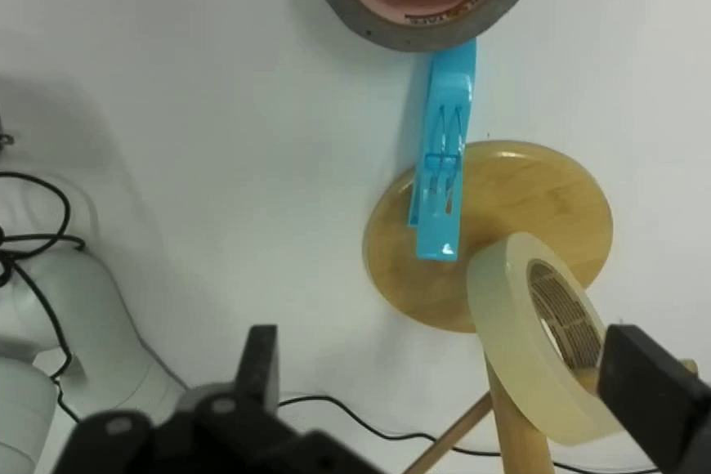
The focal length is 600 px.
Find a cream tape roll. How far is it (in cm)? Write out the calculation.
Pixel: (531, 308)
Endpoints: (493, 245), (595, 438)
Size in pixels = √((595 - 493)² + (438 - 245)²) = 218 px
Real size ≈ 10.5 cm
Distance = focal length × real size / size in pixels = 600 × 10.5 / 218 = 28.9 cm
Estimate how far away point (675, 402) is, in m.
0.13
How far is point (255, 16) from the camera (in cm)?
33.6
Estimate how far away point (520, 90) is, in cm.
34.8
